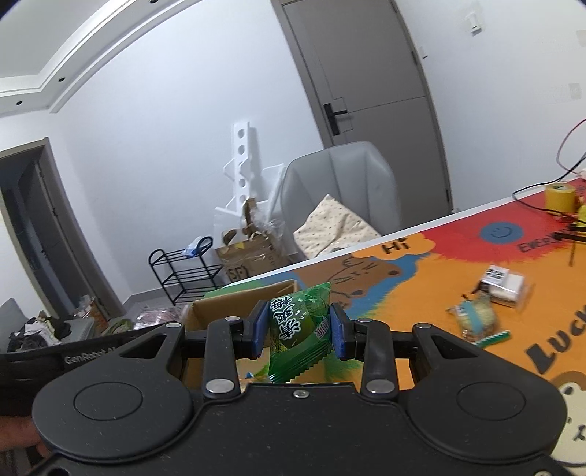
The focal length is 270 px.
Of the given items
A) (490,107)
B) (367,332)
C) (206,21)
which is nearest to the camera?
(367,332)

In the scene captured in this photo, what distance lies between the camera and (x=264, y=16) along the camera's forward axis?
147.2 cm

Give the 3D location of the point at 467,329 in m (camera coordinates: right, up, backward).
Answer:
(0.191, -0.100, -0.260)

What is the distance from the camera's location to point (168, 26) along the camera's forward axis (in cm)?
148.4

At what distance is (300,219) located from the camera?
1.110 meters

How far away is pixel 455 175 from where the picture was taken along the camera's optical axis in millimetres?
1718

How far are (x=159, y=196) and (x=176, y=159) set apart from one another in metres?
0.359

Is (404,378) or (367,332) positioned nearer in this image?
(367,332)

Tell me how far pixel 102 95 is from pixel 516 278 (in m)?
2.844

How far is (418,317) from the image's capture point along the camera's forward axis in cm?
33.4

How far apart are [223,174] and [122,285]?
5.596ft

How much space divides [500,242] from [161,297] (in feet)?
8.972

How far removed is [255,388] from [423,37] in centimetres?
202.7

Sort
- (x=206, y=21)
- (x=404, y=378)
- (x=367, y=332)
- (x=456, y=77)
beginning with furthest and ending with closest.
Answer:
(x=206, y=21) > (x=456, y=77) > (x=404, y=378) > (x=367, y=332)

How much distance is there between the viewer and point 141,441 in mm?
34

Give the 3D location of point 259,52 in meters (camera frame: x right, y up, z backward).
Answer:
(-0.293, 1.339, -1.597)

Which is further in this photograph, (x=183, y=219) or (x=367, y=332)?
(x=183, y=219)

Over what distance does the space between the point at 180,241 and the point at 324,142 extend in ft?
4.715

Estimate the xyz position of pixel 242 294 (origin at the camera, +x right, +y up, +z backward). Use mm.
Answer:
(-75, -67, -341)

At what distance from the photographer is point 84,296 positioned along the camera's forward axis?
2.185 metres

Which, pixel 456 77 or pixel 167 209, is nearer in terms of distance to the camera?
pixel 456 77

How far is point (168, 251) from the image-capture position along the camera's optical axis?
226.0 cm

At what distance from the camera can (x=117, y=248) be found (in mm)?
2300
